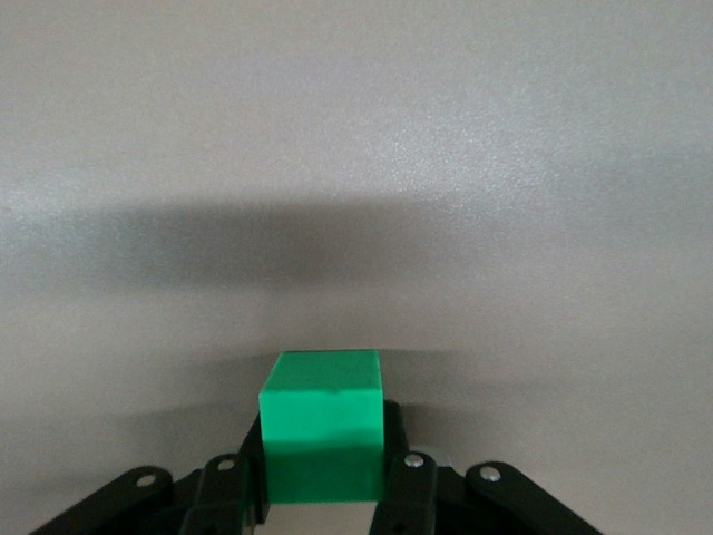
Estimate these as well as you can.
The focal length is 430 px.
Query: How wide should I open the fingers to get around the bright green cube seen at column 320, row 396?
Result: About 1.3 inches.
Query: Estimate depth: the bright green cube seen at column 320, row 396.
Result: About 4.8 inches.
